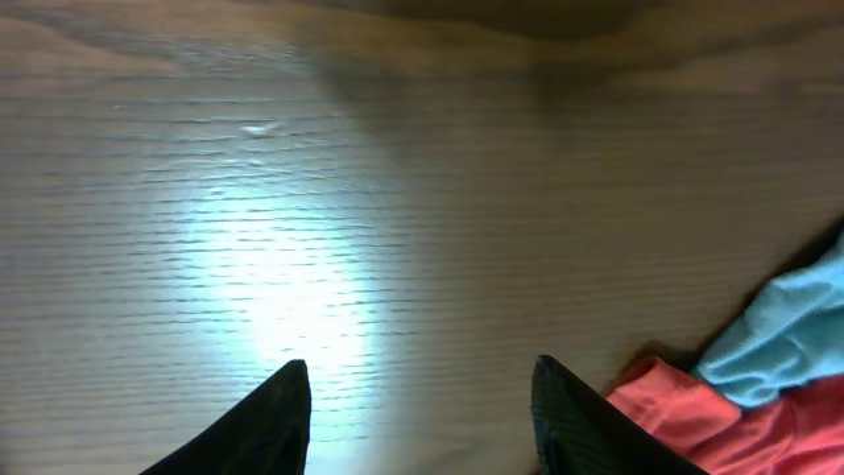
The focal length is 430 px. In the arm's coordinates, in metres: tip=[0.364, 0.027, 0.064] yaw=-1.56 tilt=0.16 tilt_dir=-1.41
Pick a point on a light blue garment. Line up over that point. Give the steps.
Light blue garment: at (778, 350)
Where the gripper would land: (387, 250)
Offset right in the picture: about 0.179 m
Offset up in the picture: about -0.057 m
Picture right, in the arm's axes = (cos(yaw), sin(yaw)) = (cos(-1.56), sin(-1.56)) = (0.011, -1.000)
Picture up, in the arm's axes = (-sin(yaw), cos(yaw)) = (1.000, 0.011)
Move = offset right * picture right + offset up * picture up = 0.179 * (0.011, -1.000) + (-0.057) * (1.000, 0.011) = (-0.055, -0.180) m
Goal = tip + move = (0.364, 0.027) + (-0.055, -0.180) = (0.309, -0.153) m
Distance to move = sqrt((-0.055)^2 + (-0.180)^2) = 0.188 m
Lined up to begin with (within 0.02 m)? 0.188 >= 0.02, so no
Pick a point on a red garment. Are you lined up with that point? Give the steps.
Red garment: at (783, 440)
Where the gripper would land: (387, 250)
Offset right in the picture: about 0.187 m
Offset up in the picture: about -0.102 m
Picture right, in the arm's axes = (cos(yaw), sin(yaw)) = (cos(-1.56), sin(-1.56)) = (0.011, -1.000)
Picture up, in the arm's axes = (-sin(yaw), cos(yaw)) = (1.000, 0.011)
Move = offset right * picture right + offset up * picture up = 0.187 * (0.011, -1.000) + (-0.102) * (1.000, 0.011) = (-0.100, -0.188) m
Goal = tip + move = (0.364, 0.027) + (-0.100, -0.188) = (0.264, -0.161) m
Distance to move = sqrt((-0.100)^2 + (-0.188)^2) = 0.213 m
Lined up (within 0.02 m)? 0.213 >= 0.02, so no
